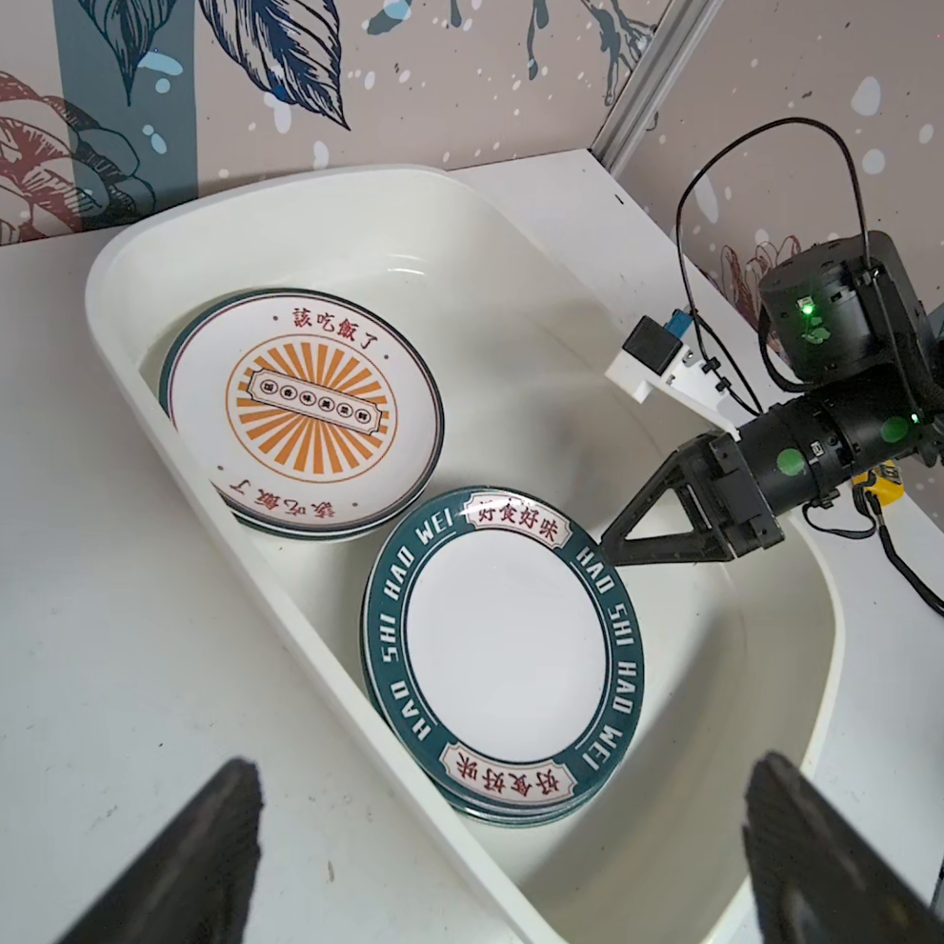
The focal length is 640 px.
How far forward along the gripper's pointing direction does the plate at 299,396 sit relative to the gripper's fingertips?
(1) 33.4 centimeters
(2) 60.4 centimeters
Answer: (1) 33.4 centimeters
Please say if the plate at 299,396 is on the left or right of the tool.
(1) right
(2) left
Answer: (2) left
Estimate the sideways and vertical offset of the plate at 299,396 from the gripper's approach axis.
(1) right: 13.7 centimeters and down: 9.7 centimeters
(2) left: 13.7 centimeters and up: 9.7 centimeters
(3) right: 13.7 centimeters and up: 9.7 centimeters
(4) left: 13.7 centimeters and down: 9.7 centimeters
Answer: (4) left: 13.7 centimeters and down: 9.7 centimeters
